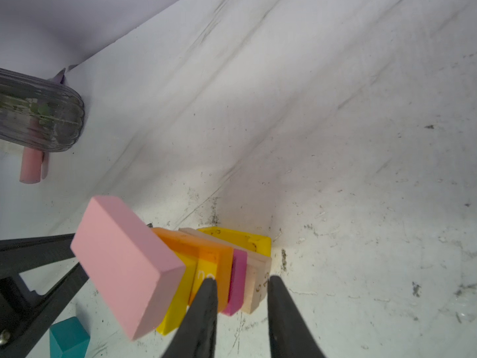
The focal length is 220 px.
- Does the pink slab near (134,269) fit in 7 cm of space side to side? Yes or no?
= Yes.
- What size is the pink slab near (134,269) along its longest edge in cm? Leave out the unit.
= 6.3
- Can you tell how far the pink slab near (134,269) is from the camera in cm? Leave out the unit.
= 9.0
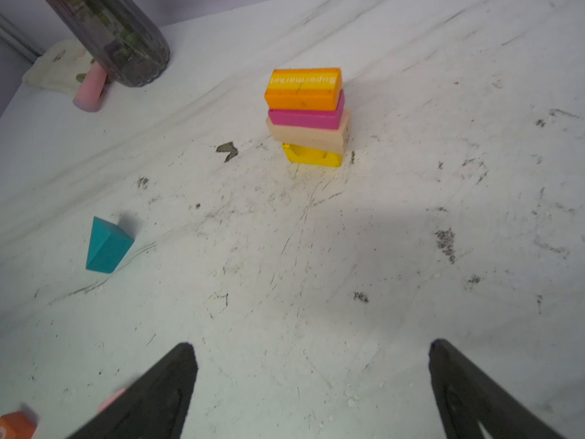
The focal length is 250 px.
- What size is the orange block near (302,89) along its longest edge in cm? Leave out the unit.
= 6.0
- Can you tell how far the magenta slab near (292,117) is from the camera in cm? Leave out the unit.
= 20.6
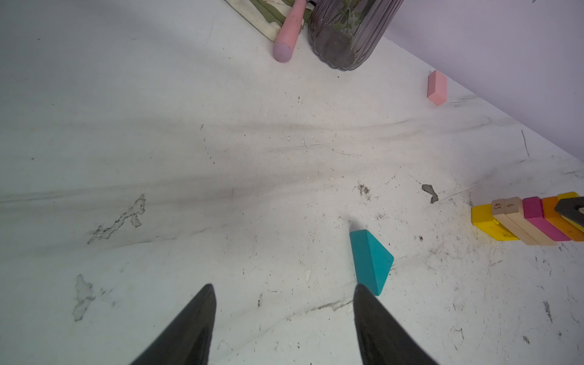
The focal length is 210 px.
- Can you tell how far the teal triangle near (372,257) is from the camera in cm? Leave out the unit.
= 20.4
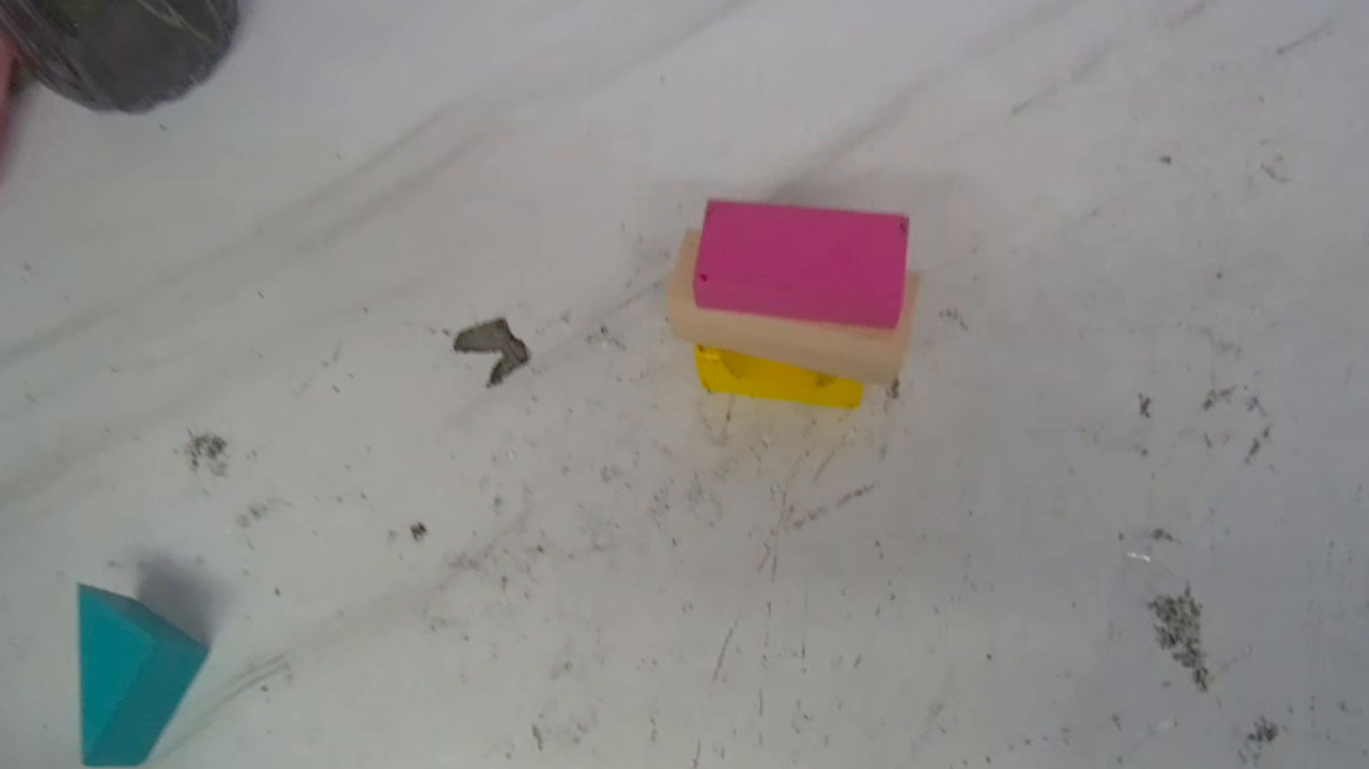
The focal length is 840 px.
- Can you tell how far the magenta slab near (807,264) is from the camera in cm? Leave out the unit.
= 24.2
